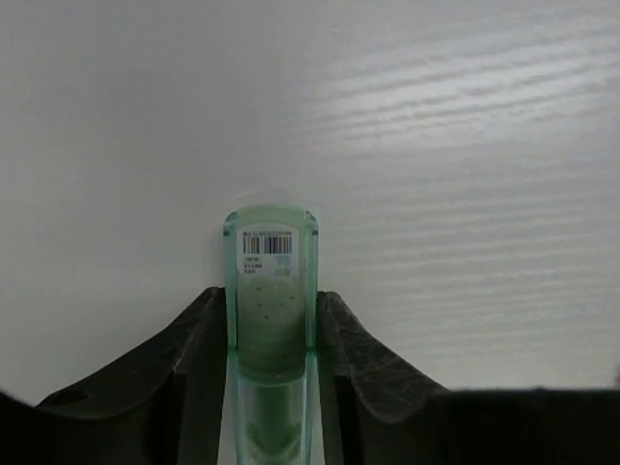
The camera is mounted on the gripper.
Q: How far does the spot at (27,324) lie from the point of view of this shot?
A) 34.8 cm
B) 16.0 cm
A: B
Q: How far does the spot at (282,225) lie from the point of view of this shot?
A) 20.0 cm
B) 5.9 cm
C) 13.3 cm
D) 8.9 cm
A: C
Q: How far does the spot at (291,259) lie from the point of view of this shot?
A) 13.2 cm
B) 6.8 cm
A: A
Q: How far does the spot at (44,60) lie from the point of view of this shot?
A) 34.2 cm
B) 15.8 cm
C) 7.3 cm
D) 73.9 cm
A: B
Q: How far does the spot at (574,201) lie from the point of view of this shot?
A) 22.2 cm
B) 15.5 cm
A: B
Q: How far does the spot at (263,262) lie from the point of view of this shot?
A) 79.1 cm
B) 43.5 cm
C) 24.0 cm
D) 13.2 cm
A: D
